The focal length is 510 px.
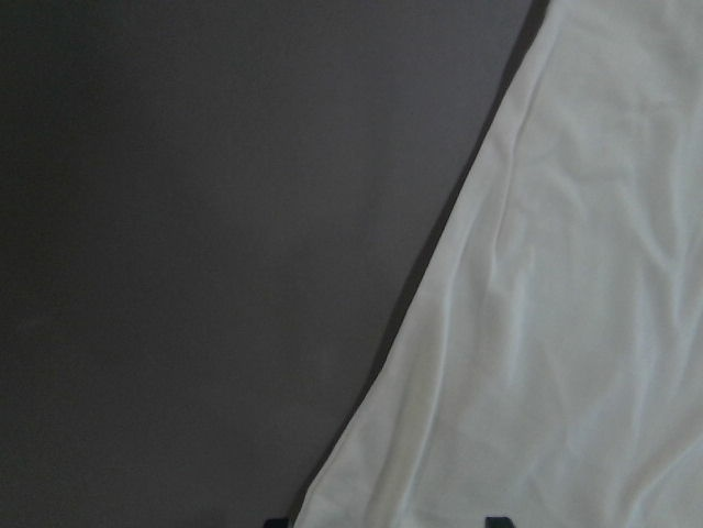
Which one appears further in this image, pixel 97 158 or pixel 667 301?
pixel 667 301

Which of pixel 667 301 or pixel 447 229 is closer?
pixel 447 229

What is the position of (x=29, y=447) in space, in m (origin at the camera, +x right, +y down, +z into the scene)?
(-0.100, 0.056, 0.158)

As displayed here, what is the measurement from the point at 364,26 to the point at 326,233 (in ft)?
0.228

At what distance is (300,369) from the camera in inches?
6.84

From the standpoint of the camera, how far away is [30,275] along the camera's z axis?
0.155 m

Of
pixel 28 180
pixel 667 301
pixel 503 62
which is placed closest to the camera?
pixel 28 180

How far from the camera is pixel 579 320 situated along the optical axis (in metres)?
0.193

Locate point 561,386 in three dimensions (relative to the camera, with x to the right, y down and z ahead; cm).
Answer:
(7.9, 4.5, 19.3)

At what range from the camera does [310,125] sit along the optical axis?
0.553 feet

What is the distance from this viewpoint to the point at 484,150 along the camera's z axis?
181mm

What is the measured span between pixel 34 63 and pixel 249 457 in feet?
0.458

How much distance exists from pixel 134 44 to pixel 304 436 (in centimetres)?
13.7

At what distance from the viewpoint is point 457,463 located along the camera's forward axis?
0.187m

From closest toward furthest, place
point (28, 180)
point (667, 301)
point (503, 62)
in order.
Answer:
1. point (28, 180)
2. point (503, 62)
3. point (667, 301)

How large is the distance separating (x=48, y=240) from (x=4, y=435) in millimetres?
62

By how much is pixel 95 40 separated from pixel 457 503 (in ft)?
0.645

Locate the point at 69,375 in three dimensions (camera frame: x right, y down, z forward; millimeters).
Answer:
(-88, 34, 159)

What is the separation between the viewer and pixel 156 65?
157 mm

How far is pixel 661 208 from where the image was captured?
0.197m

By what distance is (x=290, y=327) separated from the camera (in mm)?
172

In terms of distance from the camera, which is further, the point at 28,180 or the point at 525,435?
the point at 525,435

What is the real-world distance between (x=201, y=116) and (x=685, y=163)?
18.1 centimetres
